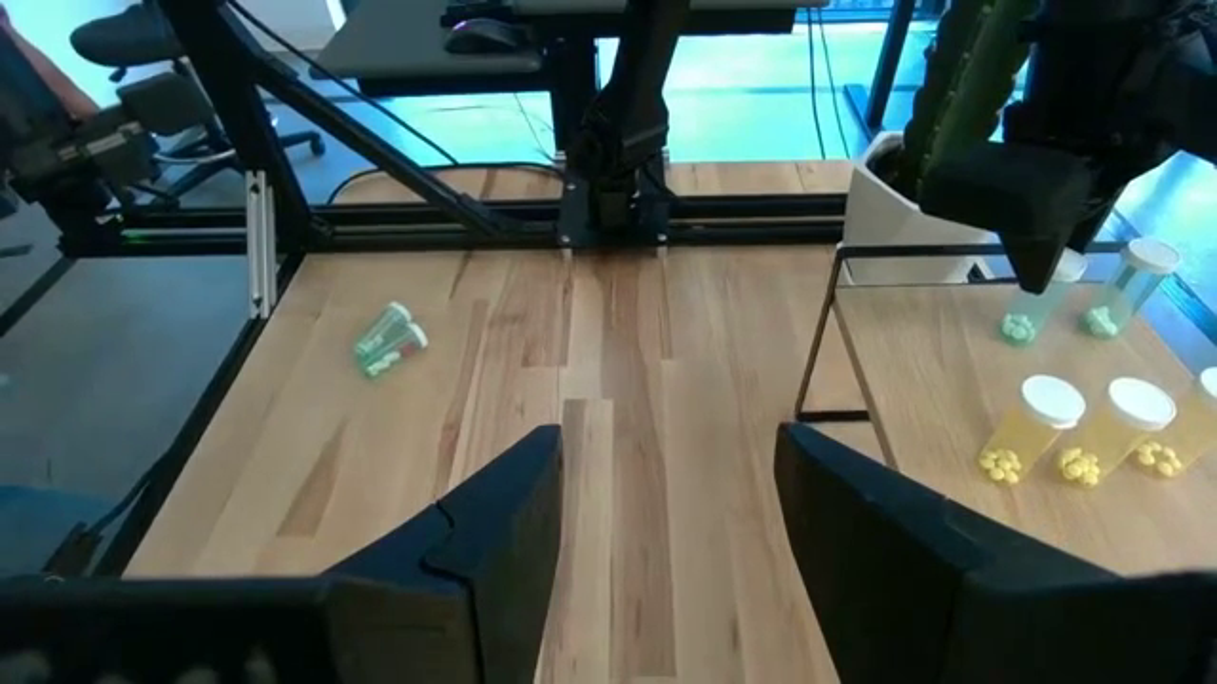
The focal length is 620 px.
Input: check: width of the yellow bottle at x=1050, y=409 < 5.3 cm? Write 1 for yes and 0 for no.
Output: 1
